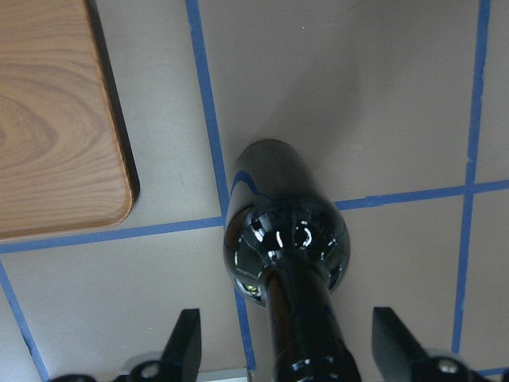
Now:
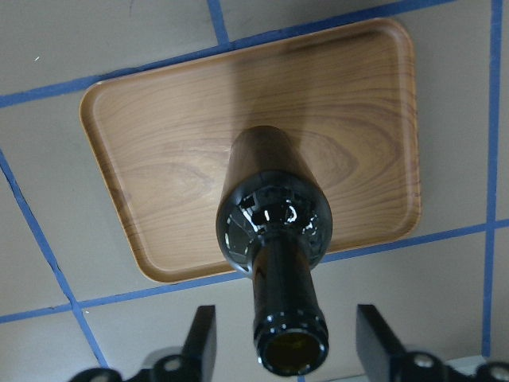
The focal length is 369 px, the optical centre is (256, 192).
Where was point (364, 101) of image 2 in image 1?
[51, 63]
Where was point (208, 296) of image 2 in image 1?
out of view
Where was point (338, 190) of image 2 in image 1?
[41, 165]
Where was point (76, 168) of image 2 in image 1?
out of view
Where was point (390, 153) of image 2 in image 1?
[93, 126]
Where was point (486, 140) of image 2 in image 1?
[202, 122]
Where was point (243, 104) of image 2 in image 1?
out of view
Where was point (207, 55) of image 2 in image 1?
out of view
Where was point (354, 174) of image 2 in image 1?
[56, 148]
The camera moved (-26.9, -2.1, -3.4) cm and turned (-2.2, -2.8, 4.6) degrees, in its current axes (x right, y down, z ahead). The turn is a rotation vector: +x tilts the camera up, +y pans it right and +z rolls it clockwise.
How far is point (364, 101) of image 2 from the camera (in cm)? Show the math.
Match in image 1: (51, 63)
Lens distortion: small
Without the rotation = (51, 63) rotated by (2.2, 2.8, -4.6) degrees = (61, 67)
Parallax in x = 61 − 364 = -303 px
Pixels from centre = 61 − 256 = -195 px
Depth = (focal length × move right − pixels from centre × move ahead) / parallax = (369 × (-26.9) − (-195) × (-3.4)) / (-303) = (-9926.1 − 663) / (-303) = -10589.1 / (-303) = 34.9 cm
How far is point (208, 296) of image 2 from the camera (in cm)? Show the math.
Match in image 1: out of view, so can't triangulate
Depth by eye ≈ 43.5 cm
